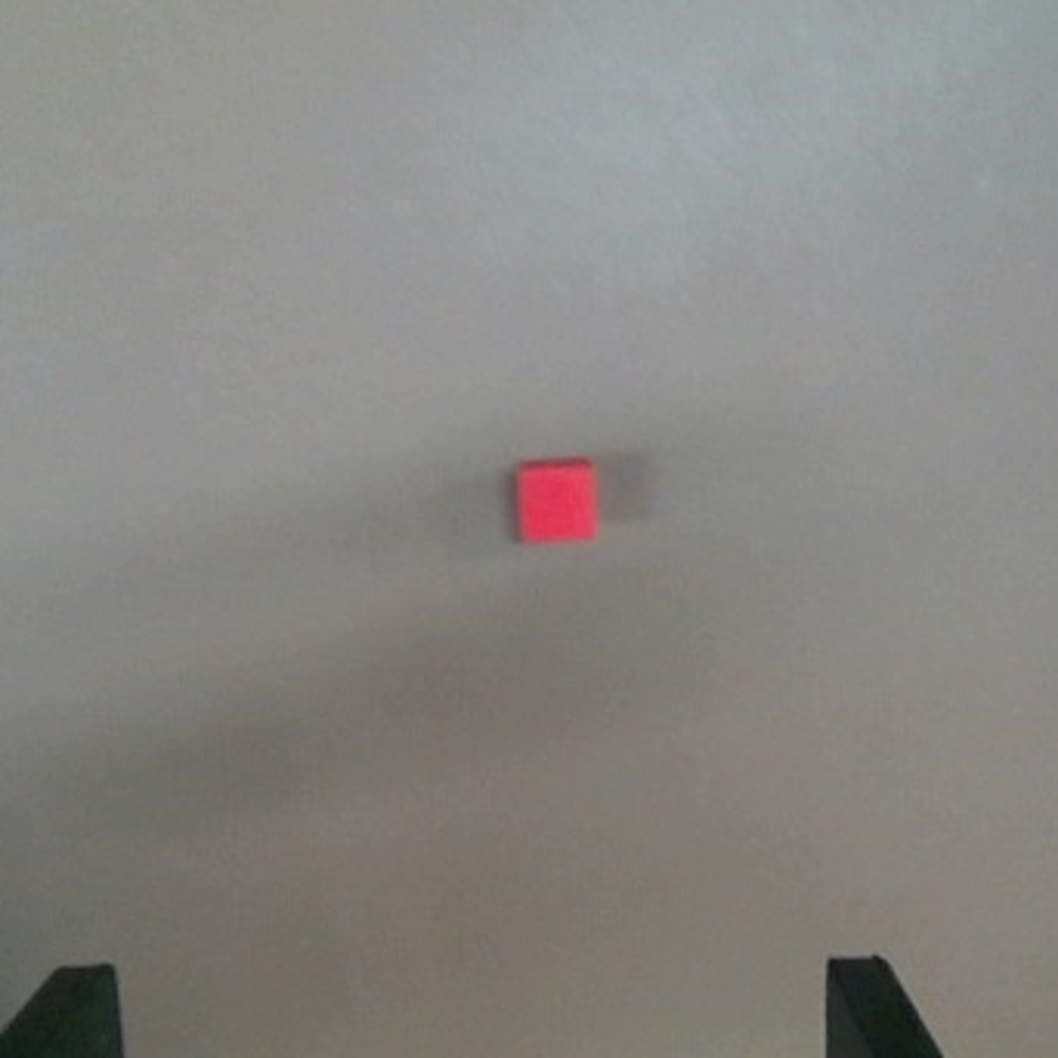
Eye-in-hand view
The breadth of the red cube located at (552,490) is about 4 cm.
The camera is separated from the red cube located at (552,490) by 59 cm.
